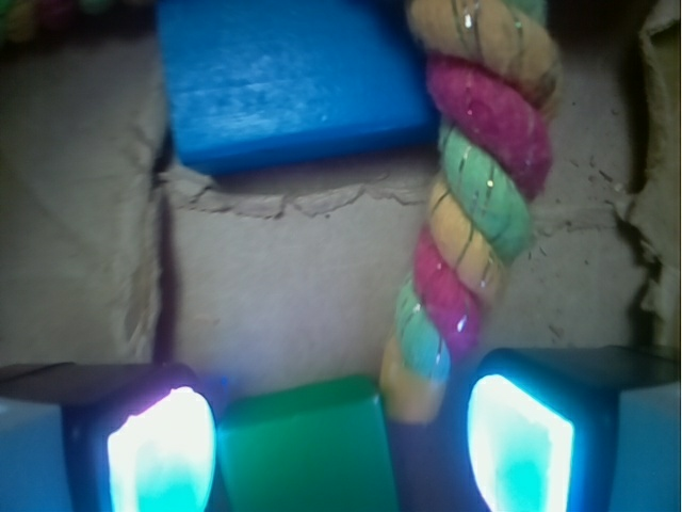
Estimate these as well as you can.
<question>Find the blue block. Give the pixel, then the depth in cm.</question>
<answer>(288,86), 5.4 cm</answer>
